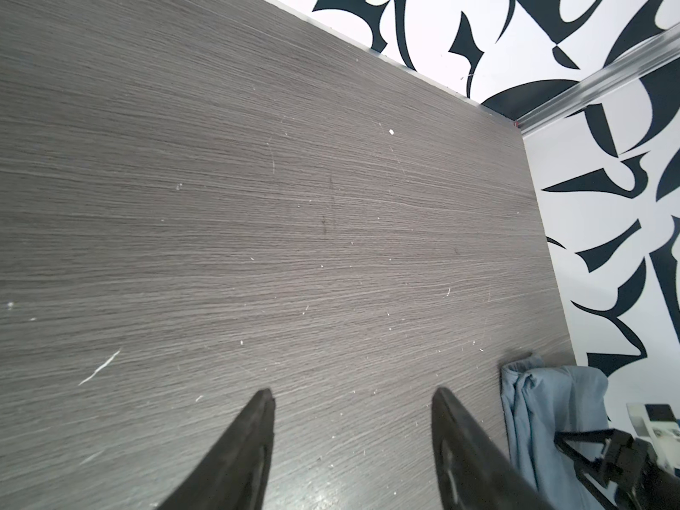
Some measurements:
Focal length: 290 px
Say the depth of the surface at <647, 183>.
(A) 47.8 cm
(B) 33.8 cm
A
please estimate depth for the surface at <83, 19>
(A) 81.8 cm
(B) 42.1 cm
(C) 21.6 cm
C
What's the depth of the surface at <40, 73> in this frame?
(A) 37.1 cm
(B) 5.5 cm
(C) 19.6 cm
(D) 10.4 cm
C
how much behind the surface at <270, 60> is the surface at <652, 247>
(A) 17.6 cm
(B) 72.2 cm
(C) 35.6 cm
A
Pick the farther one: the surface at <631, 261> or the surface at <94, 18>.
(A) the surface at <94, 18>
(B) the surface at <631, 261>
B
